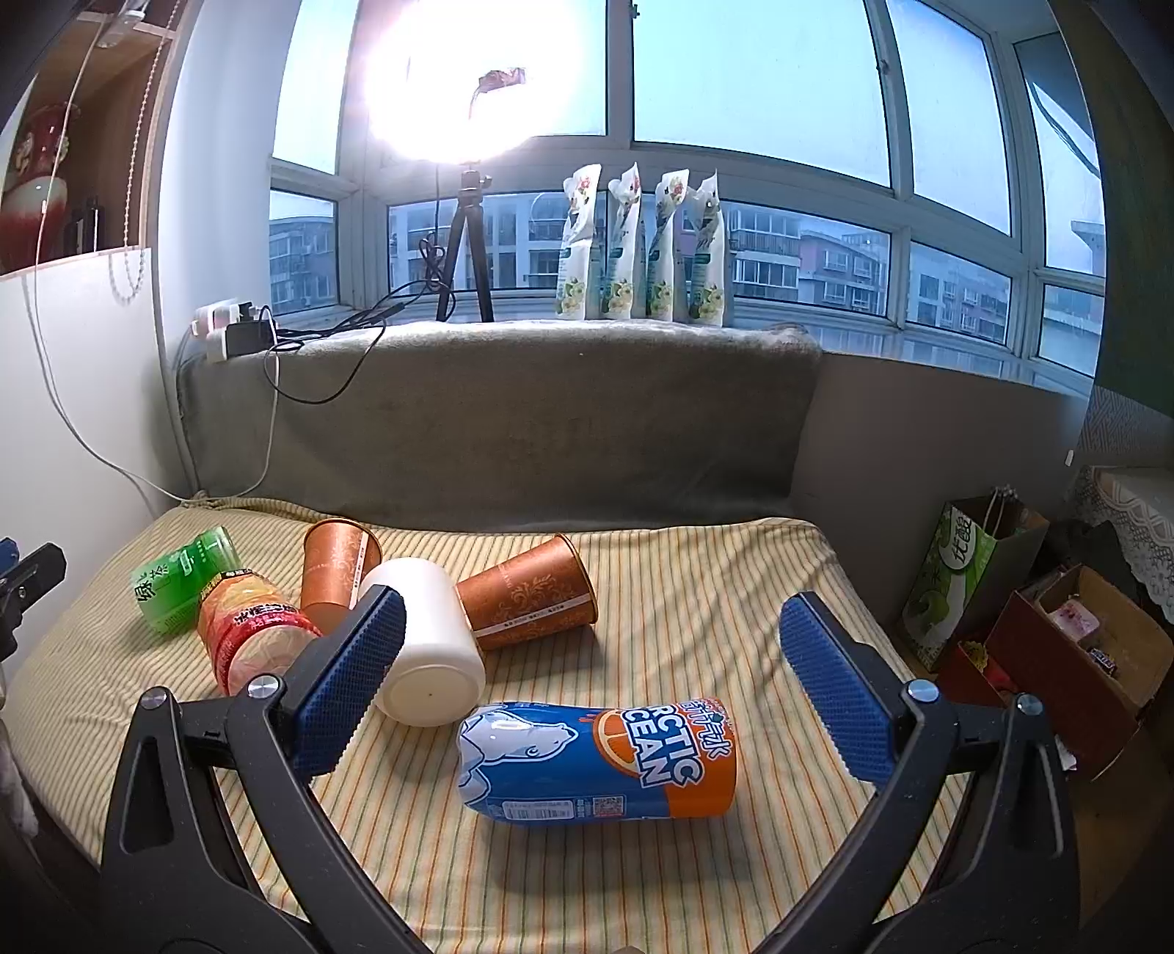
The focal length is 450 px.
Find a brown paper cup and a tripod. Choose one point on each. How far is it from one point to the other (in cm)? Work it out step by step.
Brown paper cup: at (536, 594), depth ≈ 28.3 cm
Tripod: at (470, 210), depth ≈ 47.6 cm
Gap across the image ≈ 41.3 cm
Depth gap = 47.6 − 28.3 = 19.3 cm
Straight-line distance = √(gap across the image² + depth gap²) = √(41.3² + 19.3²) = 45.6 cm
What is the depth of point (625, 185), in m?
0.545
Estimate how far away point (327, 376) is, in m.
0.431
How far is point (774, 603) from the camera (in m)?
0.331
